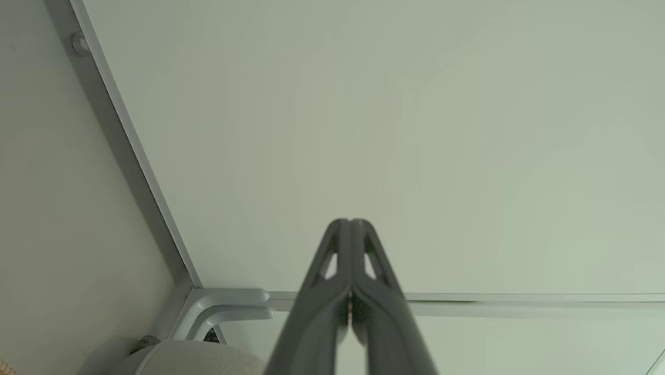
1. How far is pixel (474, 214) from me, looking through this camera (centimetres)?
73.6
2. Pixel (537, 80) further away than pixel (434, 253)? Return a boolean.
false
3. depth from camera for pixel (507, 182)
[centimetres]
68.9
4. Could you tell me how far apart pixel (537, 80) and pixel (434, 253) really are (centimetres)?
38.0
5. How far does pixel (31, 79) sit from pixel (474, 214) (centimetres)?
74.2
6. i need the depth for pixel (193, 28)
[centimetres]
62.3
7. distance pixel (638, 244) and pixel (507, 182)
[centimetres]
31.7
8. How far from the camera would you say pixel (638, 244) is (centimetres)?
72.0
